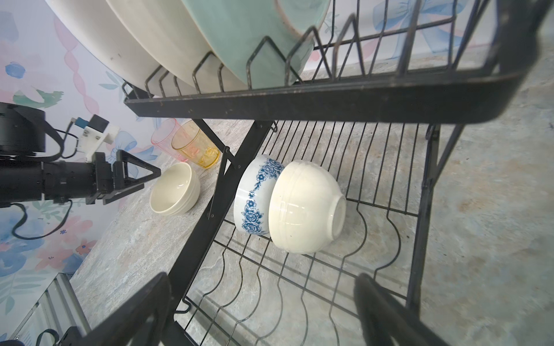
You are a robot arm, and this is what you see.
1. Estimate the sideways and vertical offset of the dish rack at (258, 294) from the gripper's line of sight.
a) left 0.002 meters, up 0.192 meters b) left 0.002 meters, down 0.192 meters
b
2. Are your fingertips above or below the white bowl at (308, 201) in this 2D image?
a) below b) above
a
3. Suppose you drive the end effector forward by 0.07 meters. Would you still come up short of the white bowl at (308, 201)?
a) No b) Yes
b
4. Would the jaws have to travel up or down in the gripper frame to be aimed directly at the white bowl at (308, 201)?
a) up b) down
b
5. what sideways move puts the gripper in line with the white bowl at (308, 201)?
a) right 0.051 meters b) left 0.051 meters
a
